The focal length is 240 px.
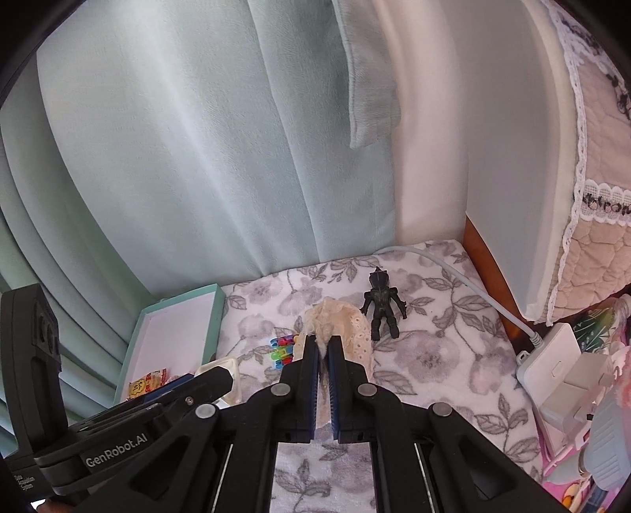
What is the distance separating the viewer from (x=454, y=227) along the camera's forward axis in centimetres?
35.6

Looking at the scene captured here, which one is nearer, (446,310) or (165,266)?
(446,310)

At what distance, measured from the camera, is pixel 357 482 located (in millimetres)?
173

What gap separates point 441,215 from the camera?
1.135 feet

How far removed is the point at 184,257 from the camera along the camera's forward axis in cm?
37.8

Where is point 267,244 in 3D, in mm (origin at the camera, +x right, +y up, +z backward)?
(-81, 51, -365)

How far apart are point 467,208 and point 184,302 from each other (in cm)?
53.1

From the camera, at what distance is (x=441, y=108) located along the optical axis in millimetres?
223

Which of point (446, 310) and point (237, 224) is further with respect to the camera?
point (237, 224)

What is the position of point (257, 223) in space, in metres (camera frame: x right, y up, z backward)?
(-0.088, 0.077, -0.333)

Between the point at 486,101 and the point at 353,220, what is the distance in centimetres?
24.1

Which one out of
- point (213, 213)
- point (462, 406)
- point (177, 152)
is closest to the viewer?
point (462, 406)

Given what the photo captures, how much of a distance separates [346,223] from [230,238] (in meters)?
0.18

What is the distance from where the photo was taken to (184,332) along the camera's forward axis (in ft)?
1.27

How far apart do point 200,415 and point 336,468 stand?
20.8cm

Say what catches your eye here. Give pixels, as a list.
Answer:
- cream lace scrunchie (347, 319)

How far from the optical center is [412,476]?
0.04 meters

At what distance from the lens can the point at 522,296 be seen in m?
0.19
